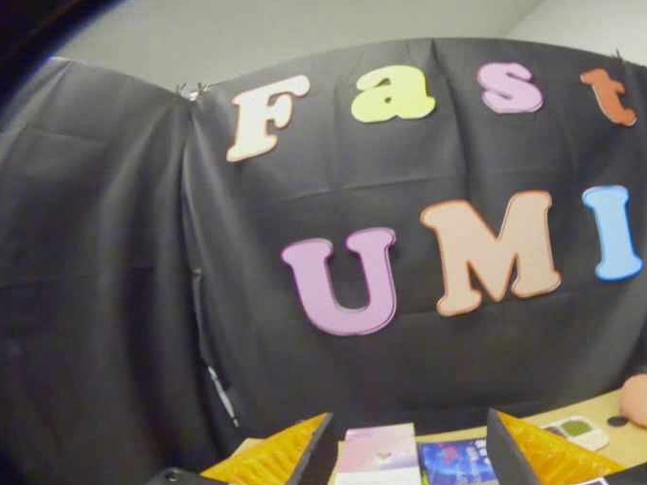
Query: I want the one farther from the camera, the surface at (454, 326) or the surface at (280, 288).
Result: The surface at (280, 288), by depth.
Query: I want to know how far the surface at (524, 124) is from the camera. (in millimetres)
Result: The surface at (524, 124) sits about 740 millimetres away.
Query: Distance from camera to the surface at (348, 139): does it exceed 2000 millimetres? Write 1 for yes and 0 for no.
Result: 0
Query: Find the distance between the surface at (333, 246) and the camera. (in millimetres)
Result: Approximately 864 millimetres.
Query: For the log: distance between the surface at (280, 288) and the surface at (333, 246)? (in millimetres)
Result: About 209 millimetres.
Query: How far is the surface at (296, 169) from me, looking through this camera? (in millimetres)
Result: Estimated at 899 millimetres.
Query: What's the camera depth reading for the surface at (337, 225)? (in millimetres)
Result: 859 millimetres or so.
